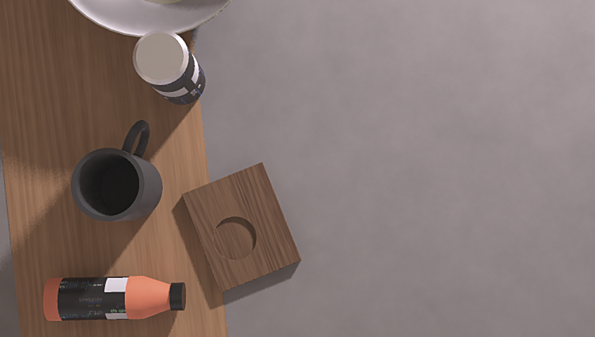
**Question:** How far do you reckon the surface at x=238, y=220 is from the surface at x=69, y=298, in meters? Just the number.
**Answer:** 0.19

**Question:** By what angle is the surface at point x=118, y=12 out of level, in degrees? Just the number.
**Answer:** 48

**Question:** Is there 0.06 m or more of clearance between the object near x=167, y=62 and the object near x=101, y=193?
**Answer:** no

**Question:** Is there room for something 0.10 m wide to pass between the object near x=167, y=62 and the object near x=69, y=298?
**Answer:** yes

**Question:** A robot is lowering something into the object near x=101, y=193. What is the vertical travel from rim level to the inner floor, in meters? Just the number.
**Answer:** 0.09

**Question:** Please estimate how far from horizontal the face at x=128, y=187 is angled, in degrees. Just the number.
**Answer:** 0

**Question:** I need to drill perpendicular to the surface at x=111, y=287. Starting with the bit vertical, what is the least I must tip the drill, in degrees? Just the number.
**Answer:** 36

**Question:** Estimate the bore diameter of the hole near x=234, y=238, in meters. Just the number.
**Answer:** 0.05

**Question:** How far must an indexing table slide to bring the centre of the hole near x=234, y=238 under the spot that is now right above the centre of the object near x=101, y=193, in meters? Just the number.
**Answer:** 0.13

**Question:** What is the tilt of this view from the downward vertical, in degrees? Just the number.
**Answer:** 4

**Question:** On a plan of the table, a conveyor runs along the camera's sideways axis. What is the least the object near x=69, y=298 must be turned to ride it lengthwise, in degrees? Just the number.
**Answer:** 1

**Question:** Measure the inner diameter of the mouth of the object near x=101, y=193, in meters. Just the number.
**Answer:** 0.06

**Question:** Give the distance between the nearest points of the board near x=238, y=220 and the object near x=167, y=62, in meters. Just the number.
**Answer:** 0.09

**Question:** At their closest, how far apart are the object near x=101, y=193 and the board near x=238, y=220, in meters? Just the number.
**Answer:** 0.02

